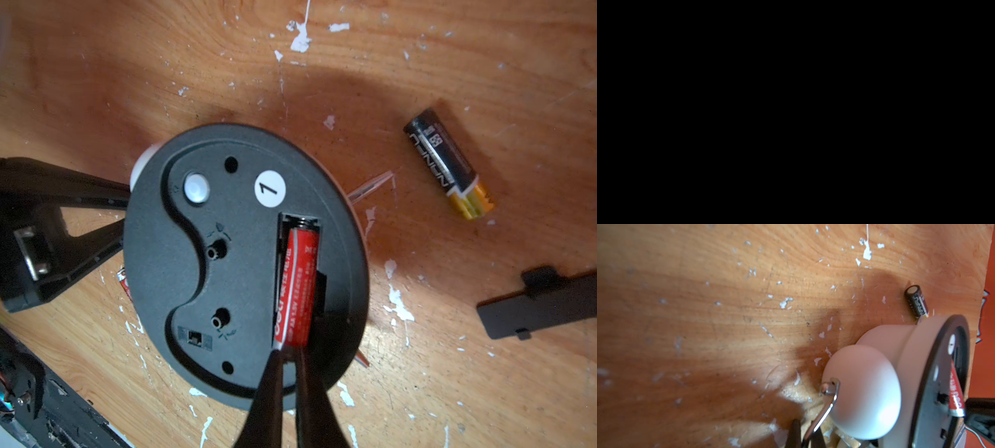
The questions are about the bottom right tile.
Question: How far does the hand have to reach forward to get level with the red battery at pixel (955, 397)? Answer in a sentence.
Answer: The fingertips would come level with the red battery at pixel (955, 397) after a forward move of 0.022m.

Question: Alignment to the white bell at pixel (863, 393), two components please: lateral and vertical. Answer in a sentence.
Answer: Relative to where the gripper currently aims, the white bell at pixel (863, 393) lies 0.027m right and 0.035m up.

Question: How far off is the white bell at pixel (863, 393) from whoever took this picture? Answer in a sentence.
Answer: The estimated depth of the white bell at pixel (863, 393) from the camera is 0.074m.

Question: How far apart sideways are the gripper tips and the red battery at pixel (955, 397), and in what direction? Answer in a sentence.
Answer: The lateral shift required before the jaws line up with the red battery at pixel (955, 397) is 0.113m right.

